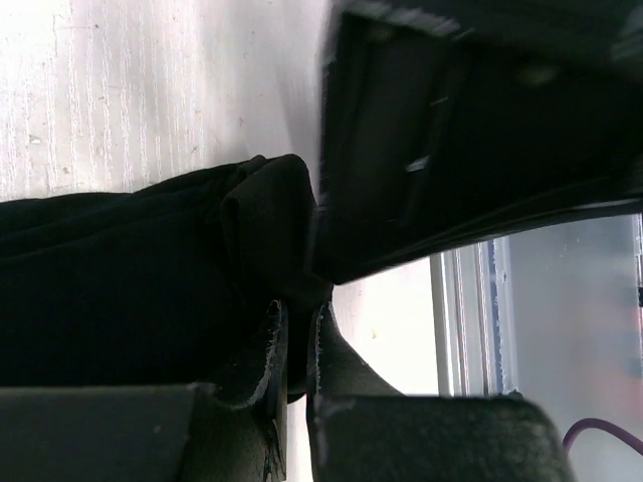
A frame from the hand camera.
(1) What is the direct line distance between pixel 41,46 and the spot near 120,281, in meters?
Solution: 0.072
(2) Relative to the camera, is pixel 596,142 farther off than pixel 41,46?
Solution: No.
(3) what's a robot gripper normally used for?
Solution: grabbing and holding things
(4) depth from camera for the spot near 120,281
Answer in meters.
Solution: 0.124
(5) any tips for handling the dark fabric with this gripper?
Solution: pinch a fold of it firmly and lift slowly so it doesn't slip out.
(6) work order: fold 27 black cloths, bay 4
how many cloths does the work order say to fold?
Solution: 27 cloths
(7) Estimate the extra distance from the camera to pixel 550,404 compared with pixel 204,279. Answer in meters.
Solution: 0.197
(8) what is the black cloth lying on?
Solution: a pale, whitish surface
